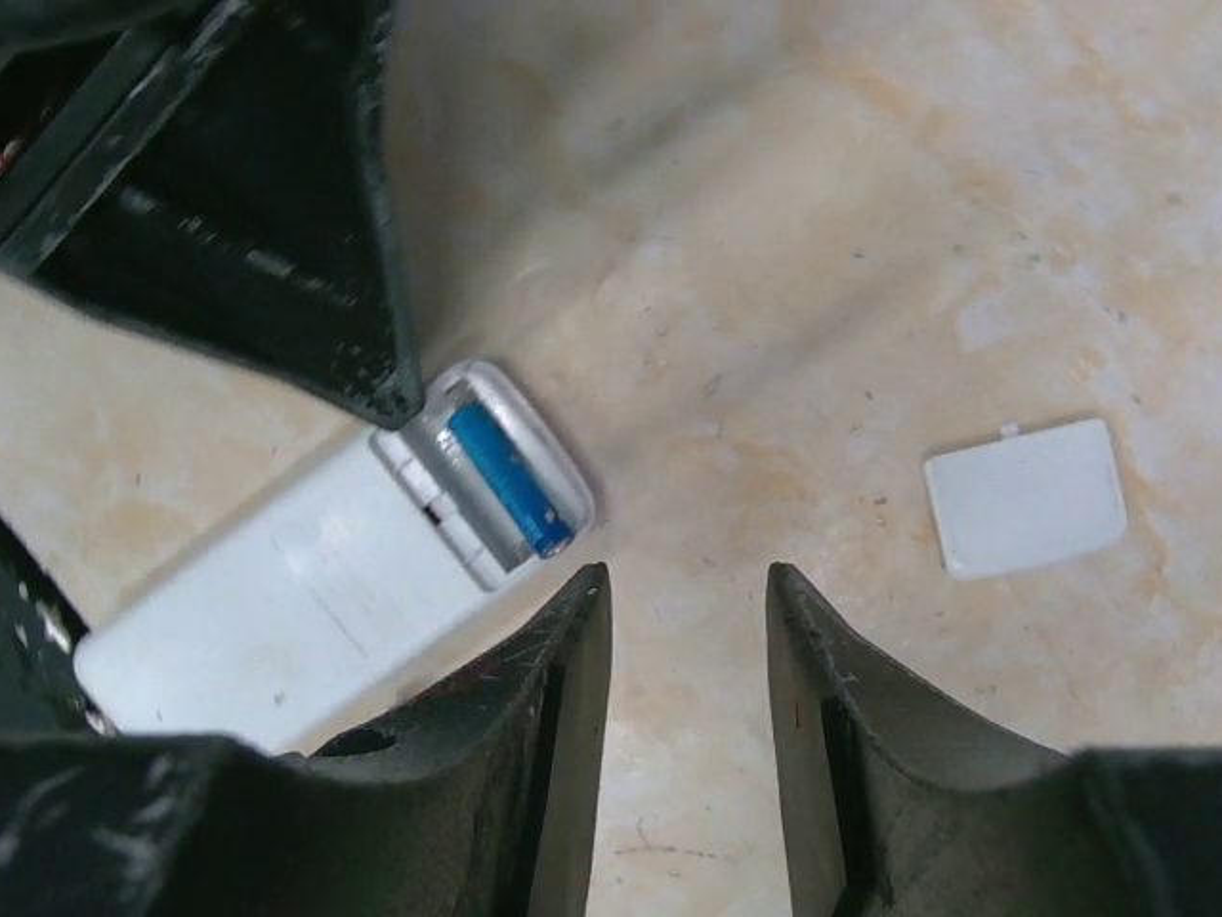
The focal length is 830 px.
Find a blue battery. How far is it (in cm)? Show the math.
Location: (489, 449)
Edge pixels: (459, 406), (559, 548)
Size in pixels = sqrt((559 - 459)**2 + (548 - 406)**2) = 174 px
True size ~ 4.3 cm
Depth = focal length * true size / size in pixels = 830 * 4.3 / 174 = 20.5 cm
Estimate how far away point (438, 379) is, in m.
0.209
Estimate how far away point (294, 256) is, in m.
0.155
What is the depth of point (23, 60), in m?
0.111
